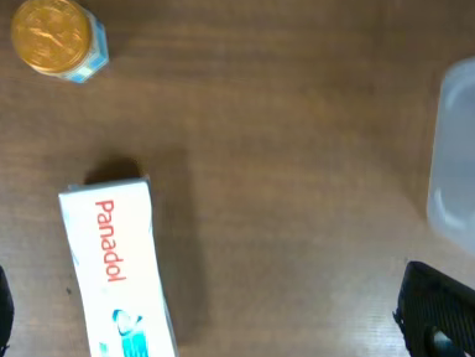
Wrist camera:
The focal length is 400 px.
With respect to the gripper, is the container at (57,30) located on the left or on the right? left
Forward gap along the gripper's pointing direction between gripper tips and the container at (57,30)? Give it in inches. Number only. 5.2
